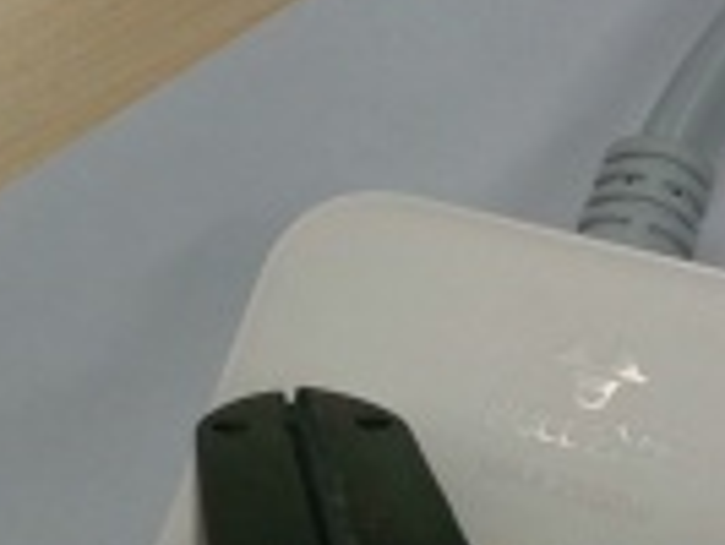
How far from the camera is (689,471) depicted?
0.113m

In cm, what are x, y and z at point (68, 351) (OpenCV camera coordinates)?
(-4.0, 1.1, 15.5)

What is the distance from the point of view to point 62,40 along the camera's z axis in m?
0.203

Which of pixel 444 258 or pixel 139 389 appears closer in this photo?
pixel 444 258

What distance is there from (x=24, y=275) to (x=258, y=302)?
0.166ft

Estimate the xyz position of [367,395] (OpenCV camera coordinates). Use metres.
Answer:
(0.000, 0.012, 0.119)

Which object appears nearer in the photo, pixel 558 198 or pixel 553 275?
pixel 553 275

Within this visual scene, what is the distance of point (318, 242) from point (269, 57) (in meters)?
0.054

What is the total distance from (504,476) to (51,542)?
0.062 m

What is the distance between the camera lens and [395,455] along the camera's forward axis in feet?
0.329

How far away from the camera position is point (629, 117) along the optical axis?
16.4 cm

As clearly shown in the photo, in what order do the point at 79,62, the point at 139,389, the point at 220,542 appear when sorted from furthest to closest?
the point at 79,62, the point at 139,389, the point at 220,542

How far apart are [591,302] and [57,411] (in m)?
0.071

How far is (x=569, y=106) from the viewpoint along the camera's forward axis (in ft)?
0.544

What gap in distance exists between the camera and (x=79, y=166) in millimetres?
166

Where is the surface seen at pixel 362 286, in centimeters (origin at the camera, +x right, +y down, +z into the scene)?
(0.0, 0.2, 12.4)

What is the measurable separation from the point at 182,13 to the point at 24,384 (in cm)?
7.8

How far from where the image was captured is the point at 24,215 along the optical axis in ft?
0.537

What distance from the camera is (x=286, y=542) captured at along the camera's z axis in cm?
8.0

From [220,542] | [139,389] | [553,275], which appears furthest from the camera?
[139,389]

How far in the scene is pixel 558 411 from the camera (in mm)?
116

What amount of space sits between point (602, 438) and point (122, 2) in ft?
0.416
